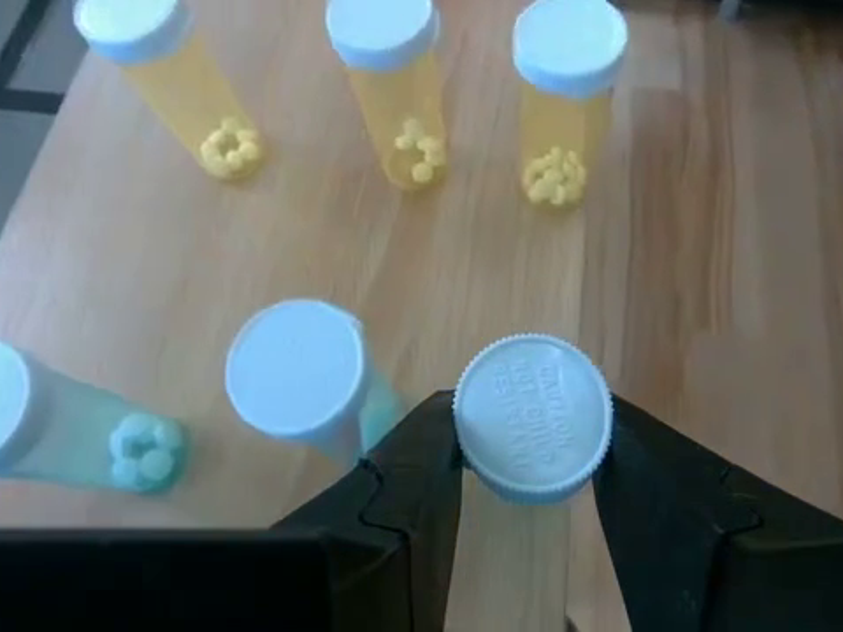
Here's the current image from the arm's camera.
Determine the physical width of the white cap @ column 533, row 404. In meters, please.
About 0.026 meters

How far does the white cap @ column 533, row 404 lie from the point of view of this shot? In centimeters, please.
About 9.2 centimeters

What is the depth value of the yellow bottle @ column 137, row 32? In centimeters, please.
About 13.6 centimeters

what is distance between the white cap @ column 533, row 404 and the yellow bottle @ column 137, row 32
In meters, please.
About 0.131 meters

